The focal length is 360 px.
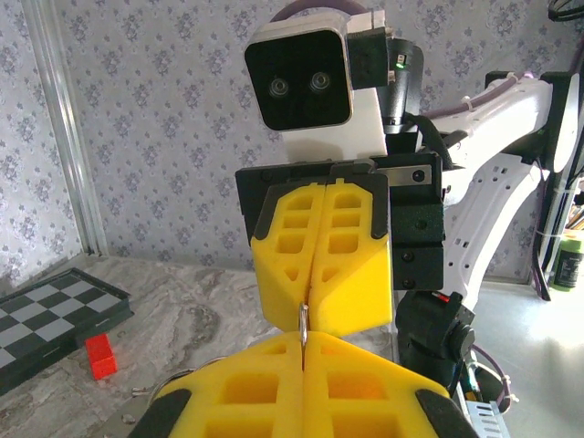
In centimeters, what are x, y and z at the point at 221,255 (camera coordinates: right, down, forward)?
(-18.3, 8.6, 87.5)

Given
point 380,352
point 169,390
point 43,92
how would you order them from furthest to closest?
point 43,92 → point 380,352 → point 169,390

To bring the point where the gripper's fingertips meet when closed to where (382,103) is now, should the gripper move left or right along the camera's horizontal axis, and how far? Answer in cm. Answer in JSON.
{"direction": "right", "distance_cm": 5.2}

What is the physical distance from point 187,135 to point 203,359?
18.64 inches

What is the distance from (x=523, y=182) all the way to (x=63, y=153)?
2.963 feet

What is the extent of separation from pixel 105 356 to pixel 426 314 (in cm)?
44.2

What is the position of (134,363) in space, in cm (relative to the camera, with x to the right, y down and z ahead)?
(-24.1, 21.4, 52.8)

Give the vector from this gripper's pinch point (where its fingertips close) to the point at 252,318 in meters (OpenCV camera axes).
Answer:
(-0.079, 0.138, 0.538)

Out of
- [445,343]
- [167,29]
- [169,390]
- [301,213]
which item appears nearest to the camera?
[169,390]

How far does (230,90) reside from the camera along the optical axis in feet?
2.385

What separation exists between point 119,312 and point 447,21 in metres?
0.751

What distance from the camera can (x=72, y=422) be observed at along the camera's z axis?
43.7 centimetres

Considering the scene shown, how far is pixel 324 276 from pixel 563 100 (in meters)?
0.417

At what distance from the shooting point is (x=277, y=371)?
0.232ft

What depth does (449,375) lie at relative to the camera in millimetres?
447

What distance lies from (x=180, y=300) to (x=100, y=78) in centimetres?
51.0

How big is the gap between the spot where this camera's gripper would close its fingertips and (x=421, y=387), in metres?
0.036

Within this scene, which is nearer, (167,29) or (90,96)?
(167,29)

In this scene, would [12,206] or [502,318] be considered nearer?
[502,318]

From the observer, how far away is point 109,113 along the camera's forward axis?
2.600ft

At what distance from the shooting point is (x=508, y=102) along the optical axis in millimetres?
362

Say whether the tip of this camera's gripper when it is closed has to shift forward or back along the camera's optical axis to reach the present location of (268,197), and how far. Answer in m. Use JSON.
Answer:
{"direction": "forward", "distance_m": 0.060}

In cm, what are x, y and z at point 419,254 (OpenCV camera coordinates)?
(6.0, 1.7, 17.4)

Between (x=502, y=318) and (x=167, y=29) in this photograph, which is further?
(x=167, y=29)

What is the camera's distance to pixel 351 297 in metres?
0.112

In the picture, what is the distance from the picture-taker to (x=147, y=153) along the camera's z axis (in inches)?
32.00

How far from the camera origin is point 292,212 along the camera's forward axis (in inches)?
5.55
